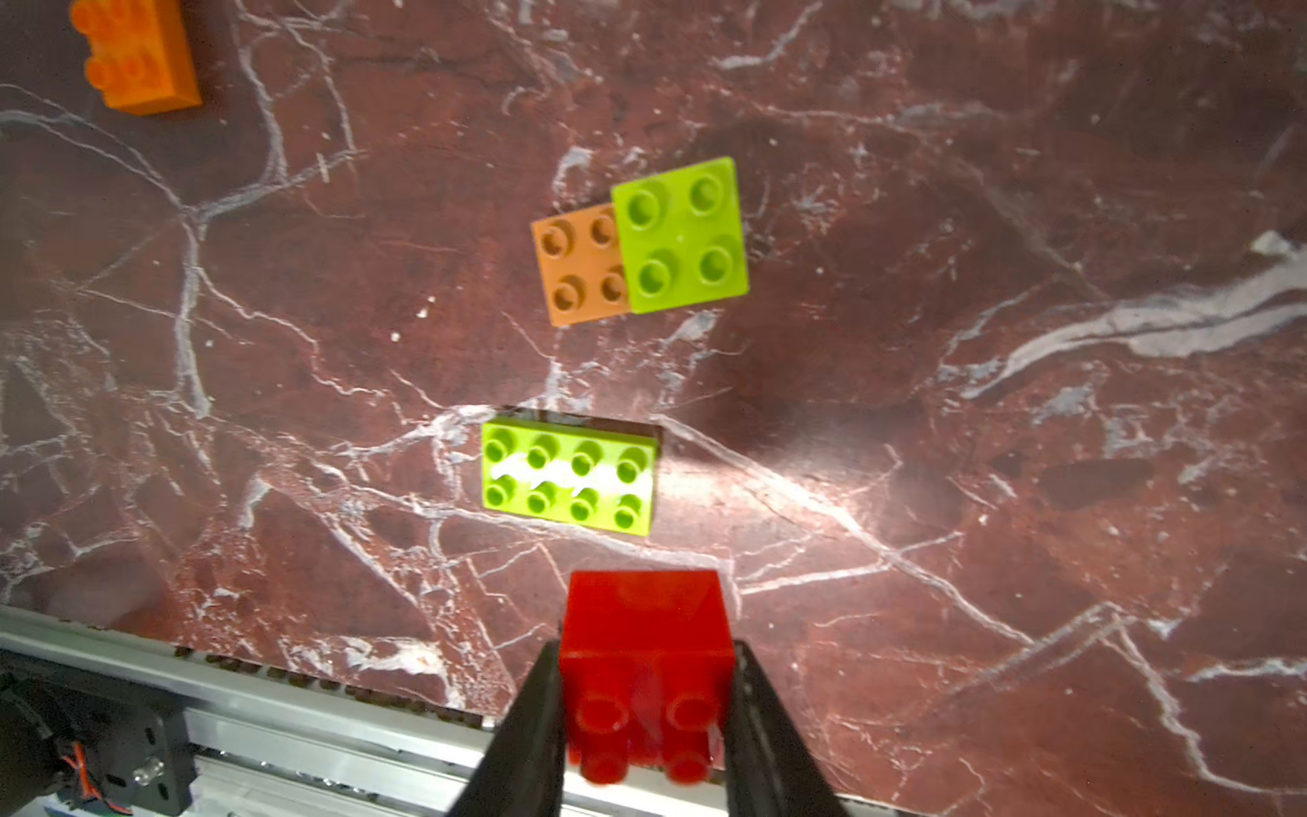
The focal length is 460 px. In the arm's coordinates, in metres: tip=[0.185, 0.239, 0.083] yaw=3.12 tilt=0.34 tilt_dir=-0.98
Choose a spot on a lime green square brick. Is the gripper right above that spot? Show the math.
Lime green square brick: at (679, 235)
Spot straight below the gripper: (645, 663)
Error right in the picture ~ -0.001 m
Error up in the picture ~ 0.084 m
Picture right, in the arm's axes = (cos(yaw), sin(yaw)) = (cos(3.12), sin(3.12)) = (-1.000, 0.022)
Picture up, in the arm's axes = (-sin(yaw), cos(yaw)) = (-0.022, -1.000)
Move = error right * picture right + error up * picture up = -0.001 * (-1.000, 0.022) + 0.084 * (-0.022, -1.000) = (-0.001, -0.084) m
Goal = tip + move = (0.185, 0.239) + (-0.001, -0.084) = (0.184, 0.155) m
Distance to move = sqrt((-0.001)**2 + (-0.084)**2) = 0.084 m
Lined up (within 0.02 m)? 0.084 >= 0.02, so no
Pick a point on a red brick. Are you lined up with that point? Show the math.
Red brick: at (647, 623)
Spot straight below the gripper: (645, 663)
Error right in the picture ~ 0.002 m
Error up in the picture ~ 0.014 m
Picture right, in the arm's axes = (cos(yaw), sin(yaw)) = (cos(3.12), sin(3.12)) = (-1.000, 0.022)
Picture up, in the arm's axes = (-sin(yaw), cos(yaw)) = (-0.022, -1.000)
Move = error right * picture right + error up * picture up = 0.002 * (-1.000, 0.022) + 0.014 * (-0.022, -1.000) = (-0.002, -0.014) m
Goal = tip + move = (0.185, 0.239) + (-0.002, -0.014) = (0.183, 0.225) m
Distance to move = sqrt((-0.002)**2 + (-0.014)**2) = 0.014 m
Lined up (within 0.02 m)? 0.014 < 0.02, so yes
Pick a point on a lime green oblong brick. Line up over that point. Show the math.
Lime green oblong brick: at (570, 475)
Spot straight below the gripper: (645, 663)
Error right in the picture ~ -0.040 m
Error up in the picture ~ 0.013 m
Picture right, in the arm's axes = (cos(yaw), sin(yaw)) = (cos(3.12), sin(3.12)) = (-1.000, 0.022)
Picture up, in the arm's axes = (-sin(yaw), cos(yaw)) = (-0.022, -1.000)
Move = error right * picture right + error up * picture up = -0.040 * (-1.000, 0.022) + 0.013 * (-0.022, -1.000) = (0.040, -0.014) m
Goal = tip + move = (0.185, 0.239) + (0.040, -0.014) = (0.225, 0.225) m
Distance to move = sqrt(0.040**2 + (-0.014)**2) = 0.042 m
Lined up before moving (within 0.02 m)? 0.042 >= 0.02, so no
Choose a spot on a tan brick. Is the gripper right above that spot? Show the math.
Tan brick: at (577, 265)
Spot straight below the gripper: (645, 663)
Error right in the picture ~ -0.036 m
Error up in the picture ~ 0.079 m
Picture right, in the arm's axes = (cos(yaw), sin(yaw)) = (cos(3.12), sin(3.12)) = (-1.000, 0.022)
Picture up, in the arm's axes = (-sin(yaw), cos(yaw)) = (-0.022, -1.000)
Move = error right * picture right + error up * picture up = -0.036 * (-1.000, 0.022) + 0.079 * (-0.022, -1.000) = (0.034, -0.080) m
Goal = tip + move = (0.185, 0.239) + (0.034, -0.080) = (0.219, 0.159) m
Distance to move = sqrt(0.034**2 + (-0.080)**2) = 0.087 m
Lined up (within 0.02 m)? 0.087 >= 0.02, so no
